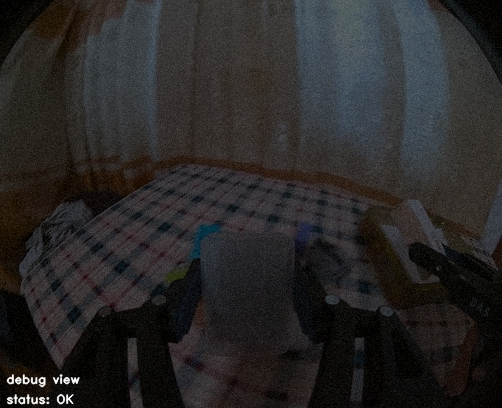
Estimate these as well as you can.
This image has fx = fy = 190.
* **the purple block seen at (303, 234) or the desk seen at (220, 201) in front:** the purple block
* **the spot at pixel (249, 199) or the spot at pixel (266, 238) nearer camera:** the spot at pixel (266, 238)
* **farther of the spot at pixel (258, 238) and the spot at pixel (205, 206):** the spot at pixel (205, 206)
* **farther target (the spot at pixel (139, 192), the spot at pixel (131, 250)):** the spot at pixel (139, 192)
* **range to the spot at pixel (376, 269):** 24.3 cm
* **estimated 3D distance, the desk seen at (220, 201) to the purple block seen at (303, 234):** 20.2 cm
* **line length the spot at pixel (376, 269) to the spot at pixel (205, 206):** 33.2 cm
